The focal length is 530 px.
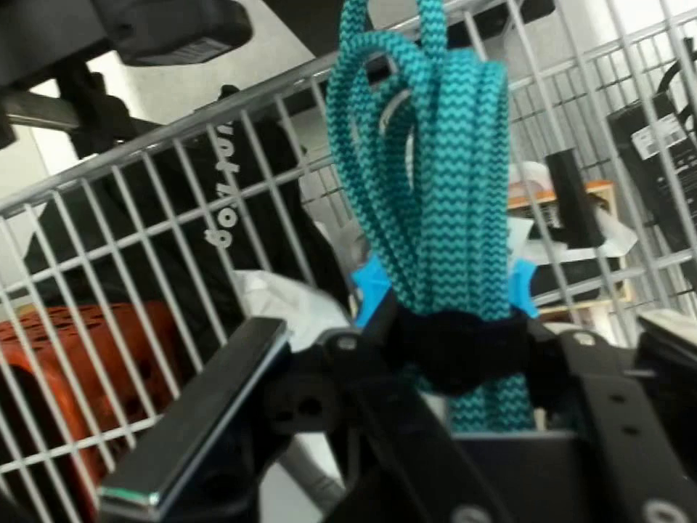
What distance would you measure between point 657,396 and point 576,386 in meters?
0.022

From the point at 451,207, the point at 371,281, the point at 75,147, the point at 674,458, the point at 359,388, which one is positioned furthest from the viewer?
the point at 75,147

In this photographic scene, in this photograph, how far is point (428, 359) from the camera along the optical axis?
0.399 feet

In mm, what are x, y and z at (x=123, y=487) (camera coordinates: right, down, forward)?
(-33, 34, 79)

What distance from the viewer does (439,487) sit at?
7.5 cm

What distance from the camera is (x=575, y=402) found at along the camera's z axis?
0.100m

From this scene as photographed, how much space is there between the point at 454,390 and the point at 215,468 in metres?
0.045

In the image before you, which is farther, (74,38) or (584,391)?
(74,38)

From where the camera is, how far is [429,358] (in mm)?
122

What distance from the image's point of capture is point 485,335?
128 millimetres

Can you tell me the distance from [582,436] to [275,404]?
0.057 metres

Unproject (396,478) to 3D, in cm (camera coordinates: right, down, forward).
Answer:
(0.8, 3.5, 8.5)

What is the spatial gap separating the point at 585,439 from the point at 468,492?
2.8 cm

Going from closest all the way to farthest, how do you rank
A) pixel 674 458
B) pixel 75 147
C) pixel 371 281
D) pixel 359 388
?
1. pixel 674 458
2. pixel 359 388
3. pixel 371 281
4. pixel 75 147

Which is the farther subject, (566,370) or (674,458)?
(566,370)

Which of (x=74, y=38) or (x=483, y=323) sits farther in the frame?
(x=74, y=38)

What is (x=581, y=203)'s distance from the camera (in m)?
0.265

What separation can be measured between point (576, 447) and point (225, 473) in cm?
5.9

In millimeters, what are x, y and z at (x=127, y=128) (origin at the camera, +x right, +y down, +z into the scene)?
(-132, -79, 318)

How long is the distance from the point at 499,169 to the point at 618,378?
0.058m

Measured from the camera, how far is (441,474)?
0.255 ft

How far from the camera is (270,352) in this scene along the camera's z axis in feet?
0.387

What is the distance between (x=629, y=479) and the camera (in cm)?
7.5
